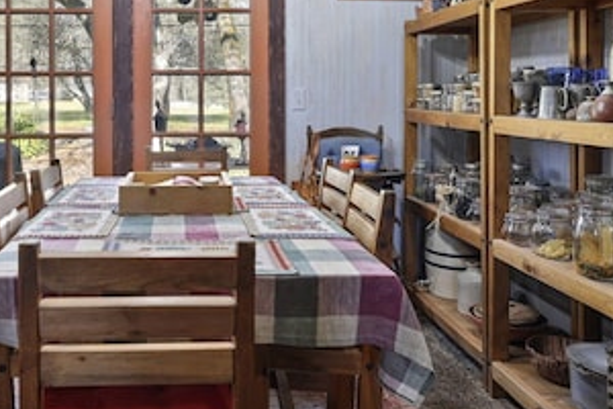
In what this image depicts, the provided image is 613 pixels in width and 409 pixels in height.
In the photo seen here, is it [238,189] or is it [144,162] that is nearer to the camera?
[238,189]

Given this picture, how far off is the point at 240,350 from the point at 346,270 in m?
0.44

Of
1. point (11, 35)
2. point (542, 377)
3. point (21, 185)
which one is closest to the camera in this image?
point (21, 185)

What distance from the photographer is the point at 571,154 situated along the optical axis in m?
3.05

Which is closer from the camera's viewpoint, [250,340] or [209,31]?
[250,340]

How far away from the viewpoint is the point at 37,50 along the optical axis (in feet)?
12.1

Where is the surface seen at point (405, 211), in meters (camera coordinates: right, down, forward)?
(0.53, 0.02, 3.96)

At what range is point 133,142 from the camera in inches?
151

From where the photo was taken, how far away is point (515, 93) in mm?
2828

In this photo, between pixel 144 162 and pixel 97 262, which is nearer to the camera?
pixel 97 262

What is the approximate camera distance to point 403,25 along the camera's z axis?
158 inches

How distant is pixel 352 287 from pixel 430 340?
1901 mm

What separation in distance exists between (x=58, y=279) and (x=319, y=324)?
0.66 metres

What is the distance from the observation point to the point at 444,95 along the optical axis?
350cm

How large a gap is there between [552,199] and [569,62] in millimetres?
636

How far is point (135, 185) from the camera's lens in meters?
2.24

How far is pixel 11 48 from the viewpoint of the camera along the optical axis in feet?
12.0

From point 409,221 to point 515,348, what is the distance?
1025mm

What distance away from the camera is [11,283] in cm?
150

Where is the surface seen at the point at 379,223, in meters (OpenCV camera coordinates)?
(0.19, 0.05, 1.98)

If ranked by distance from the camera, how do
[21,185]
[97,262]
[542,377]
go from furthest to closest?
[542,377] > [21,185] > [97,262]

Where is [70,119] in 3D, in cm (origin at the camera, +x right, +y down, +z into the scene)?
(-138, -49, 378)

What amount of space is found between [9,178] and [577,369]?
298 cm
